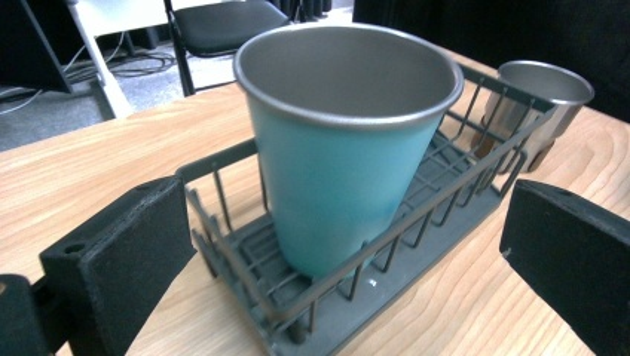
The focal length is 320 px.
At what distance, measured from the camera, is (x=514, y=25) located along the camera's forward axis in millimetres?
1115

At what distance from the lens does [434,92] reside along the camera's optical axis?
130mm

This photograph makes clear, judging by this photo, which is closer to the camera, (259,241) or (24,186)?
(259,241)

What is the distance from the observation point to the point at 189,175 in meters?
0.159

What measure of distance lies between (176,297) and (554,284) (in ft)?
0.698

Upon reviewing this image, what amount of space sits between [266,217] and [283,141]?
119 millimetres

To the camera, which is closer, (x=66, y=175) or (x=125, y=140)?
(x=66, y=175)

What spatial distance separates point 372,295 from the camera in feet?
0.665

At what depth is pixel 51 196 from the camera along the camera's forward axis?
10.83 inches

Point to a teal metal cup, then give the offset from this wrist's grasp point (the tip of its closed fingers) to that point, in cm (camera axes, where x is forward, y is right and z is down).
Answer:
(345, 149), offset (-1.2, -0.1, -1.6)

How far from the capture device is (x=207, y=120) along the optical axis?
1.194 feet

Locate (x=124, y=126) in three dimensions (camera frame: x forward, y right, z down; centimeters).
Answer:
(35.1, -20.8, -5.6)

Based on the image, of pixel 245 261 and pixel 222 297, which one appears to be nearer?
pixel 245 261

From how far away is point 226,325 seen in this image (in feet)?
0.666

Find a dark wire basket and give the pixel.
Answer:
(446, 193)

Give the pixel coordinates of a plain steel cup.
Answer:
(547, 82)

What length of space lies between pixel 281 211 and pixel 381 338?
0.116m

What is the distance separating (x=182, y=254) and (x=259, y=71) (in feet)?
0.284

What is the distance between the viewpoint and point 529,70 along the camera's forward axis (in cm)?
30.7

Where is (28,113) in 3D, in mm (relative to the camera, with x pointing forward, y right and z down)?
(1428, -1273, -287)
